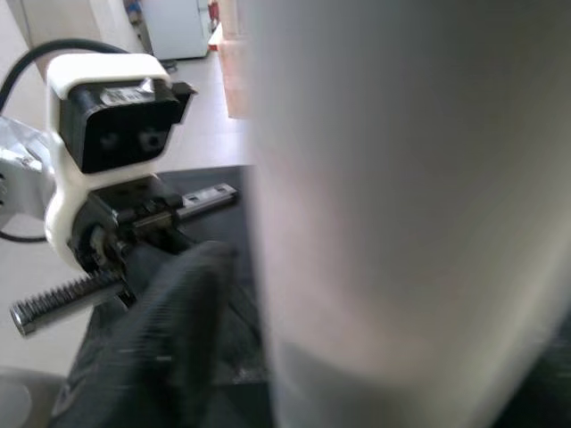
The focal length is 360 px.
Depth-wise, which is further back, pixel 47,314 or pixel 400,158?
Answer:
Pixel 47,314
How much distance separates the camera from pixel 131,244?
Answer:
17.5 cm
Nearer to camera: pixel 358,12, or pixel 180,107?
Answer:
Pixel 358,12
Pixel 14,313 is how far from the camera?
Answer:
15.7 cm
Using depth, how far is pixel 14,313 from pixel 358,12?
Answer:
18.3 cm
